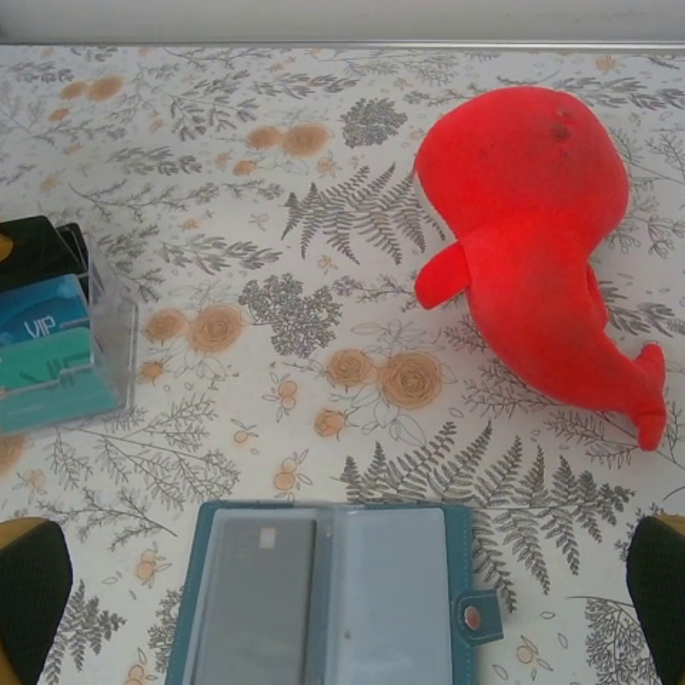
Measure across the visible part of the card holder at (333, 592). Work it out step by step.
Physical size ≈ 16.7 cm
Edges: (184, 593), (494, 593)
Size in the image = 494 - 184 = 310 px
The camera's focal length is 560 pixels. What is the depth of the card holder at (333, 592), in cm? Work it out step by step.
Distance = focal length * physical size / size in the image = 560 * 16.7 / 310 = 30.2 cm
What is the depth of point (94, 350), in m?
0.366
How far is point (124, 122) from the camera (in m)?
0.558
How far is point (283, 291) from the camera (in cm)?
41.0
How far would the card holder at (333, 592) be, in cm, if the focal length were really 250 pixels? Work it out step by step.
Distance = focal length * physical size / size in the image = 250 * 16.7 / 310 = 13.5 cm
